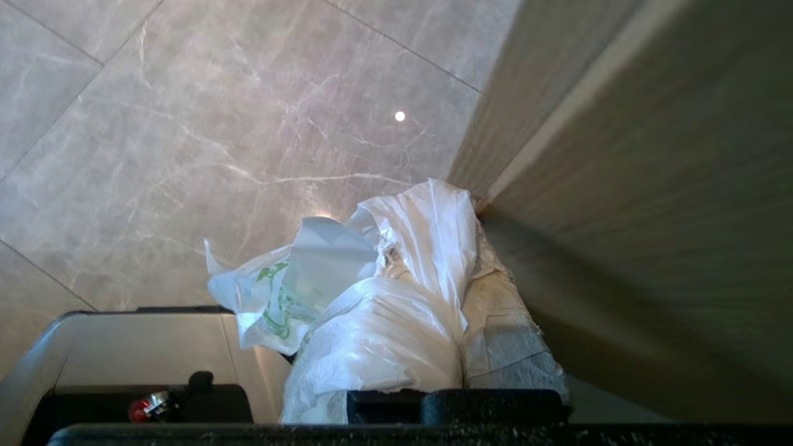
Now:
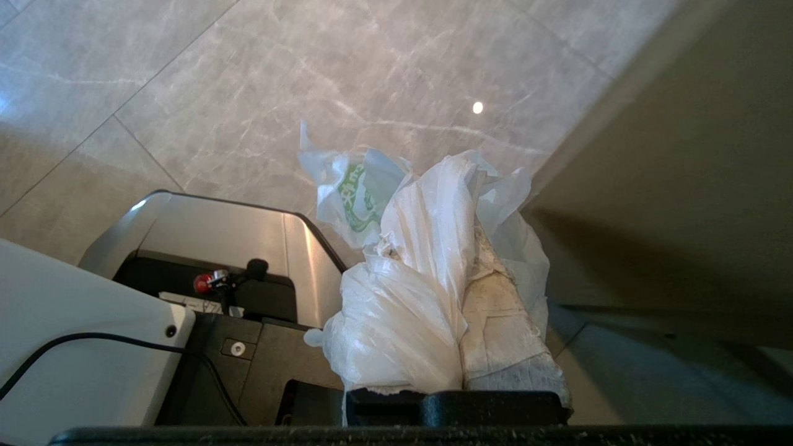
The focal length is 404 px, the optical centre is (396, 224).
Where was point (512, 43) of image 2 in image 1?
[399, 79]
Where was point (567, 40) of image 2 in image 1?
[452, 70]
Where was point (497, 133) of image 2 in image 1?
[398, 174]
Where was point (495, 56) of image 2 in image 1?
[385, 95]
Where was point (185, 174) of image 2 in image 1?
[69, 271]
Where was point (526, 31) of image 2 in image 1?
[411, 66]
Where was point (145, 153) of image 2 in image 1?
[17, 254]
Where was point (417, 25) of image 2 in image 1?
[301, 72]
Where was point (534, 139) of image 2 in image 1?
[436, 174]
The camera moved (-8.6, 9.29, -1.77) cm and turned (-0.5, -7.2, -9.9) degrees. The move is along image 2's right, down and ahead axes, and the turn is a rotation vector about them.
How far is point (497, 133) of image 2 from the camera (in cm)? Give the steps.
In image 1: (398, 174)
Lens distortion: small
Corrected for the turn = (398, 174) rotated by (0.5, 7.2, 9.9) degrees = (458, 175)
Disparity in y = 175 - 133 = 42 px
Pixels from centre = 175 - 224 = -49 px
Depth = (focal length * move down - pixels from centre * move ahead) / disparity = (404 * 9.29 - (-49) * (-1.77)) / 42 = (3753.16 - 86.73) / 42 = 3666.43 / 42 = 87.3 cm
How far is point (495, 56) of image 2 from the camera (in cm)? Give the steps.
In image 1: (385, 95)
Lens distortion: small
Corrected for the turn = (385, 95) rotated by (0.5, 7.2, 9.9) degrees = (459, 95)
Disparity in y = 95 - 56 = 39 px
Pixels from centre = 95 - 224 = -129 px
Depth = (focal length * move down - pixels from centre * move ahead) / disparity = (404 * 9.29 - (-129) * (-1.77)) / 39 = (3753.16 - 228.33) / 39 = 3524.83 / 39 = 90.4 cm
